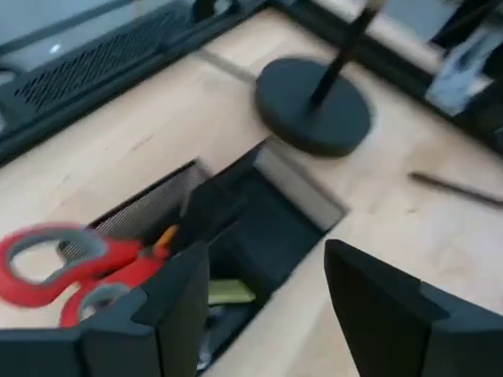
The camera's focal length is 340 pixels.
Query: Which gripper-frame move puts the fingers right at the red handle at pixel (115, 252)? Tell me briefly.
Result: Roughly 7.9 cm to the left, 4.6 cm down and 7.7 cm forward.
